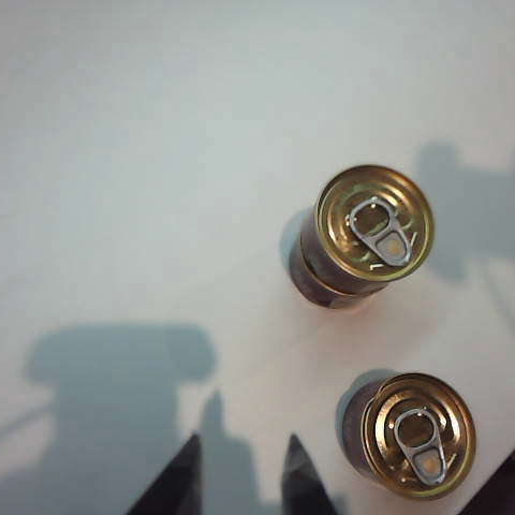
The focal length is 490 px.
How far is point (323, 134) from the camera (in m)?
0.308
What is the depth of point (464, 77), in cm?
34.0
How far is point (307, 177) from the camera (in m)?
0.296
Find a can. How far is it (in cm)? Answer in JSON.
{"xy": [408, 424], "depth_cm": 22.4}
